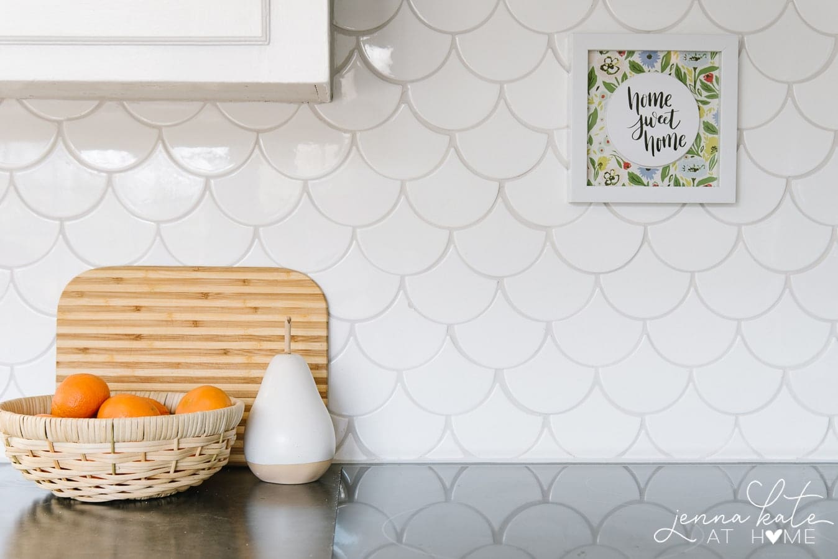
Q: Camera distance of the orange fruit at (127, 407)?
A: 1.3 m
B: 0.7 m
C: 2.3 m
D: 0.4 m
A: A
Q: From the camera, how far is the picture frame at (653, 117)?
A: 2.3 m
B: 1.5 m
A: B
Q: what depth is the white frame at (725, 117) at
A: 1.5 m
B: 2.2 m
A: A
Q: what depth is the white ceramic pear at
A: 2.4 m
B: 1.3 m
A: B
